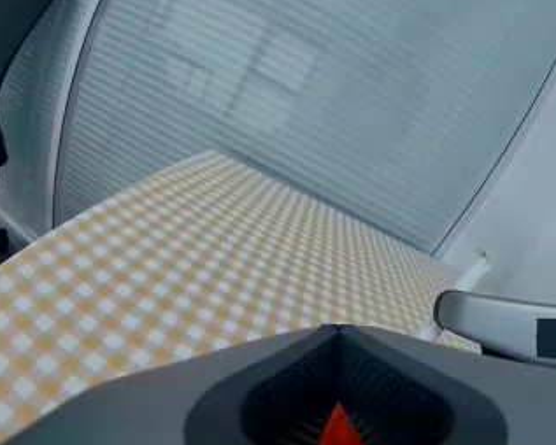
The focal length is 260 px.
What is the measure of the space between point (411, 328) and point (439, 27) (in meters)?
0.60

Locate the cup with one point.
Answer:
[335, 430]

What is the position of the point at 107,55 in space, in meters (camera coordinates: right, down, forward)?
(-0.440, -0.399, 0.552)

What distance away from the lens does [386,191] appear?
574 millimetres

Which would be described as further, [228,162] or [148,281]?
[228,162]

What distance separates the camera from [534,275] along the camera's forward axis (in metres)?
0.45

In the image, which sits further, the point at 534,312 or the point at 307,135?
the point at 307,135

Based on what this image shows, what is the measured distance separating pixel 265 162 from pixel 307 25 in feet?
1.02

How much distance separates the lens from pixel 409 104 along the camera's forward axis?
49.0 centimetres

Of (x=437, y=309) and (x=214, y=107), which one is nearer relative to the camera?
(x=437, y=309)

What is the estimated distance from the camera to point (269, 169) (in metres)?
0.60

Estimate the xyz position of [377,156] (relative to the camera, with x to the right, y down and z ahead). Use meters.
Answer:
(0.220, -0.148, 0.547)

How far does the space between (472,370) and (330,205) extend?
22.22 inches

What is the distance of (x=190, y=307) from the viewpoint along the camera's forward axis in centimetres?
21.4

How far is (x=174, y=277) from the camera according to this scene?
0.23 meters

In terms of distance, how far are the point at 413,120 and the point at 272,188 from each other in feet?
1.12

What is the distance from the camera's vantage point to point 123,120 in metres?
0.61

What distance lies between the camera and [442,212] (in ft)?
1.86
